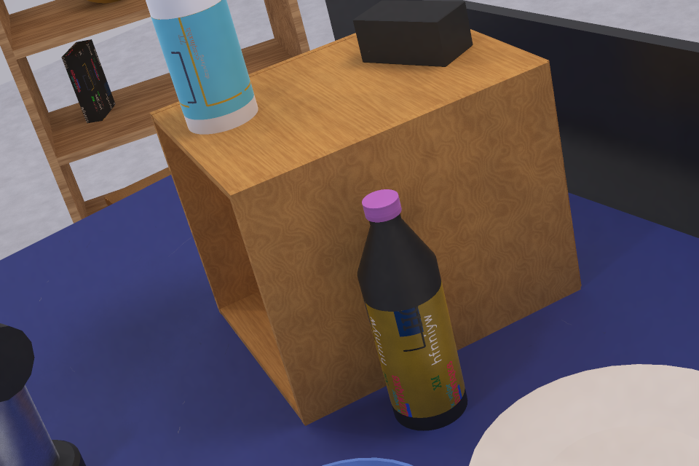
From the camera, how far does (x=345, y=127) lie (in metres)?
0.918

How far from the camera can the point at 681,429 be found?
85.2cm

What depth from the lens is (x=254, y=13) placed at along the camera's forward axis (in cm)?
512.1

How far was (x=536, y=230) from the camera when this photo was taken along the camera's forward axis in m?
1.004

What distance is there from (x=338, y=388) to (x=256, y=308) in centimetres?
20.8

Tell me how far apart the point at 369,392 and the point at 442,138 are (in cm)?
24.8

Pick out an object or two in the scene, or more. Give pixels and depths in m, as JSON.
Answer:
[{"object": "box", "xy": [413, 32], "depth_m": 0.983}]

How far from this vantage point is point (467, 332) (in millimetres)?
1014

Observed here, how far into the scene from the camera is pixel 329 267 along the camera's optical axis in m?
0.919

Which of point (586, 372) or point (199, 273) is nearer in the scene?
point (586, 372)

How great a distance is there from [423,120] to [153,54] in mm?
4199

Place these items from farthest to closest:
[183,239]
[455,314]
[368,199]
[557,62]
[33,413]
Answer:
[183,239]
[557,62]
[455,314]
[33,413]
[368,199]

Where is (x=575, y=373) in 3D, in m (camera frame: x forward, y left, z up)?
(0.910, -0.194, -0.121)

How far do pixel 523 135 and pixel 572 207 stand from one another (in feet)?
0.861

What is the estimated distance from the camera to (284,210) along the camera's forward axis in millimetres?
879

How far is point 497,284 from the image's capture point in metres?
1.008

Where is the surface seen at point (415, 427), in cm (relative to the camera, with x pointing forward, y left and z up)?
(93.0, -5.8, -17.0)

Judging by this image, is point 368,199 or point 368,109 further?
point 368,109
